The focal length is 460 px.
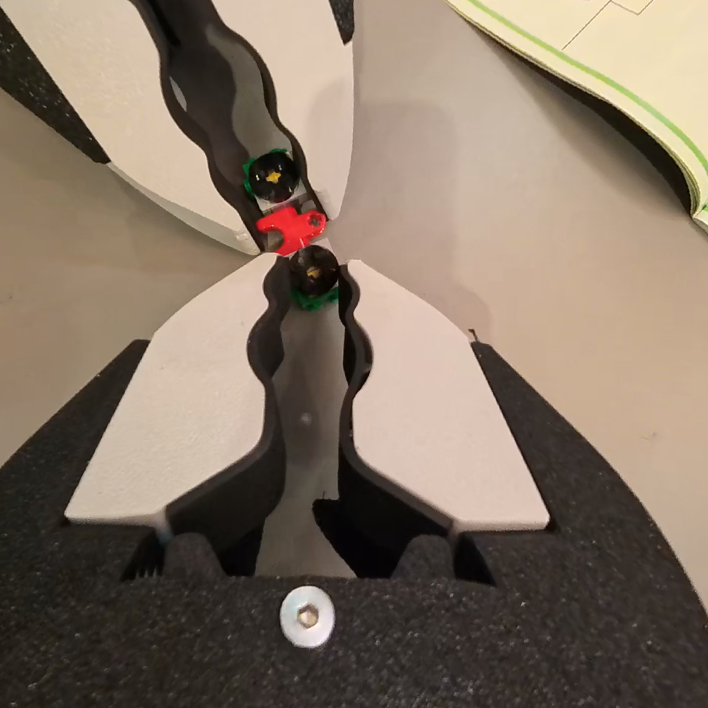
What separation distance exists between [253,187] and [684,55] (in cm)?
15.4

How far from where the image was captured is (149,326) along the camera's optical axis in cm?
15.8

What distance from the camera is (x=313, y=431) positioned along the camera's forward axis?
0.166 meters

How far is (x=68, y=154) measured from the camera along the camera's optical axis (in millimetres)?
152

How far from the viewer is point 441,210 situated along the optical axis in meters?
0.167

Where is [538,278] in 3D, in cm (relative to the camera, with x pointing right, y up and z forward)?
(6.5, 2.9, 17.2)

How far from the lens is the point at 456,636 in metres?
0.054

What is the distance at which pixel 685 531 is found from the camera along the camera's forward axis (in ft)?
0.591

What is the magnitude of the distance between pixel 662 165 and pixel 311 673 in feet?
0.655

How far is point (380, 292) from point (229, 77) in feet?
0.369

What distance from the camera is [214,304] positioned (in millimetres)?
102

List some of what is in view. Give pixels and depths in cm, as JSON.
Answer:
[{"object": "red connector", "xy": [289, 223], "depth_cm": 14.9}]

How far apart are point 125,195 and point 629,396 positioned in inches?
7.65

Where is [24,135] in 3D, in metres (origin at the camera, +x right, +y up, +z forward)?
(-0.122, 0.081, 0.150)

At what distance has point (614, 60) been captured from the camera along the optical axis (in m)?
0.158
